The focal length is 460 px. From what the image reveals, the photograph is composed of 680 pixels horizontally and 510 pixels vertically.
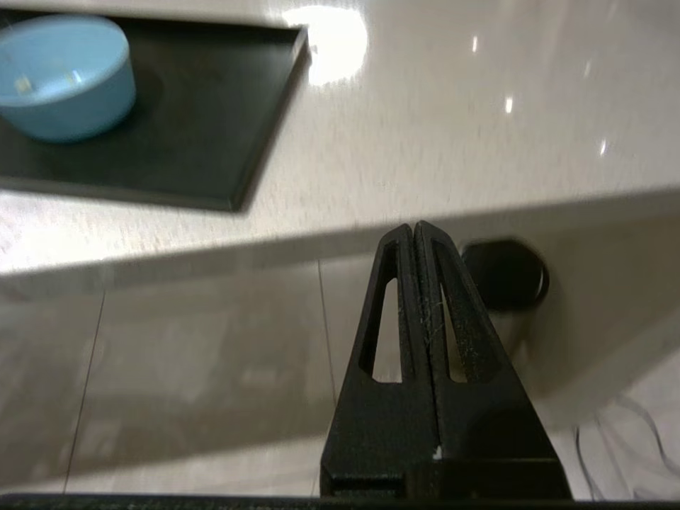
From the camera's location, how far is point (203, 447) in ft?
3.551

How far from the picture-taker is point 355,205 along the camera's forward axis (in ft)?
1.136

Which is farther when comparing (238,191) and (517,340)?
(517,340)

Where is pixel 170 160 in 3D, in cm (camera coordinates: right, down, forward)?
(-13.6, -7.6, 38.2)

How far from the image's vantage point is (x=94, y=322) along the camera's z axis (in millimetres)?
1297

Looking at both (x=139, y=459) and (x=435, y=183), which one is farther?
(x=139, y=459)

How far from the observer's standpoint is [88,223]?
348mm

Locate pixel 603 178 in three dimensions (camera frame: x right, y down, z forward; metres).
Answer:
(0.212, -0.061, 0.349)

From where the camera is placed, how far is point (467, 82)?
17.04 inches

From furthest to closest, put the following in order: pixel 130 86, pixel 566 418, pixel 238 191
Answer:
pixel 566 418, pixel 130 86, pixel 238 191

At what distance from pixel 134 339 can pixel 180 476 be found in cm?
39.1

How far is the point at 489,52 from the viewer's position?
1.514 feet

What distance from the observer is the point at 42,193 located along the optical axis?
0.368 metres

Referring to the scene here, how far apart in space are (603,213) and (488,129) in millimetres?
119

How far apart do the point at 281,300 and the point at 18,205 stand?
0.964 meters

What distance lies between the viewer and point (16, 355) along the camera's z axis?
125.0cm

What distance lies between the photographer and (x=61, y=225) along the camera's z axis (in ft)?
1.143

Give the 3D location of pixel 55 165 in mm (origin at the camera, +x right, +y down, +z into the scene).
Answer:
(-226, -72, 385)

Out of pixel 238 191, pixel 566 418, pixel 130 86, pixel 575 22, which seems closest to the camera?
pixel 238 191

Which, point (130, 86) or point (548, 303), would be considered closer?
point (130, 86)

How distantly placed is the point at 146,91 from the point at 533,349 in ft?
3.291

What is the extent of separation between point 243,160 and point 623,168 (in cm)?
31.0

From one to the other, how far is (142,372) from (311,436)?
467mm
